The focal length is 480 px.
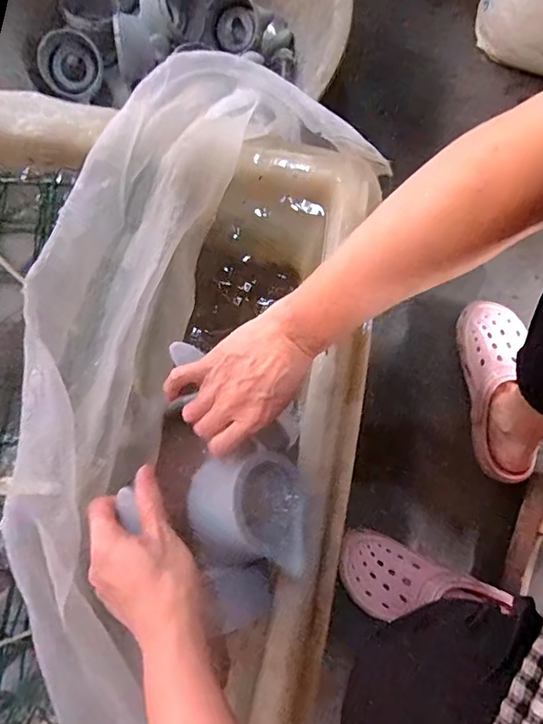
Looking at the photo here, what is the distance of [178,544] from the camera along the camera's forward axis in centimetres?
35.1

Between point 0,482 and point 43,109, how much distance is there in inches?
15.95

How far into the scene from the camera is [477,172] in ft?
0.912

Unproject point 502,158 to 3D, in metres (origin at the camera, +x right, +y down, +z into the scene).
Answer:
(0.128, -0.112, 0.267)

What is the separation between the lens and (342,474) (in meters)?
0.492

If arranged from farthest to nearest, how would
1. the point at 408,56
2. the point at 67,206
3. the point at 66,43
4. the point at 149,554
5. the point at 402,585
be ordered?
the point at 408,56, the point at 66,43, the point at 402,585, the point at 67,206, the point at 149,554

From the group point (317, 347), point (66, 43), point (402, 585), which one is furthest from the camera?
point (66, 43)

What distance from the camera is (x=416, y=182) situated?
11.98 inches

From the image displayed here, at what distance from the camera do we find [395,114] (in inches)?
39.43

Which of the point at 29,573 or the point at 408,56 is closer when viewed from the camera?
the point at 29,573

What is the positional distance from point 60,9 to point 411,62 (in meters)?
0.620

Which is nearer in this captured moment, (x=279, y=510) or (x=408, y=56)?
(x=279, y=510)

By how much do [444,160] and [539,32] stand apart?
65.8cm

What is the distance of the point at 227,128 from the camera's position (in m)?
0.488

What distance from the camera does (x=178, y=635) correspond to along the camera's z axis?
1.004 feet

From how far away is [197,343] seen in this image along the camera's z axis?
0.515 metres

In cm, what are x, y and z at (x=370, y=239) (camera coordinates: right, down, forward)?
(6.7, -8.3, 32.8)

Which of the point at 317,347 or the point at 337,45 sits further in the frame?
the point at 337,45

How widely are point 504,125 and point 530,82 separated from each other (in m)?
0.691

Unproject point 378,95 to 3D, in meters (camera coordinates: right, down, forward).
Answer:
(0.217, -0.540, 0.979)

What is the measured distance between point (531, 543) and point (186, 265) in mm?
586

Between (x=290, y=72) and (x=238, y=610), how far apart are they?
84.0 cm

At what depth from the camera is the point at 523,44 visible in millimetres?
771
